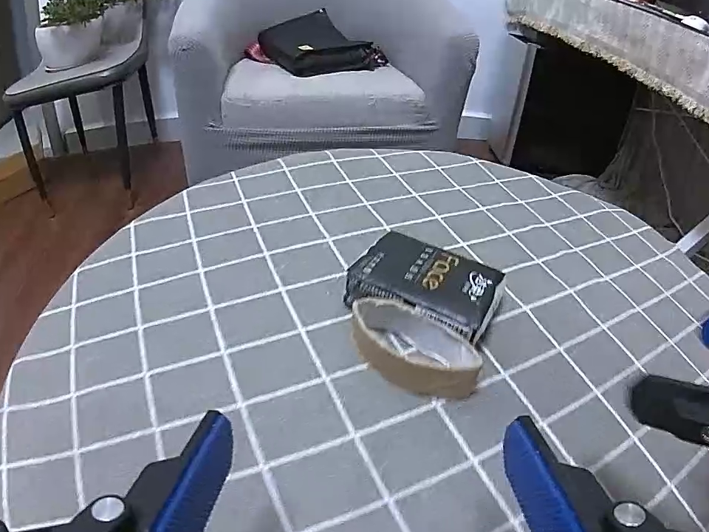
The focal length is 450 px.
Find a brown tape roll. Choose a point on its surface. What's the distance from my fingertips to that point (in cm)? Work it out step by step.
Where the fingertips would meet: at (364, 419), depth ≈ 13.1 cm
Brown tape roll: at (415, 370), depth ≈ 19.7 cm
Forward = object depth − fingertip depth = 19.7 − 13.1 = 6.6 cm
Right of the fingertips ≈ 2.2 cm
Down from the fingertips ≈ -0.4 cm
Straight-line distance = √(forward² + right² + down²) = √(6.6² + 2.2² + (-0.4)²) = 7.0 cm
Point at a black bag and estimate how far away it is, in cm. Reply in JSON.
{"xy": [309, 46], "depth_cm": 108.2}
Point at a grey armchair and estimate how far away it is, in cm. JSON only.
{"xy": [243, 113], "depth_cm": 93.5}
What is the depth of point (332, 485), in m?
0.171
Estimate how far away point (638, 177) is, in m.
1.398
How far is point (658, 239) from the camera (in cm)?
33.0
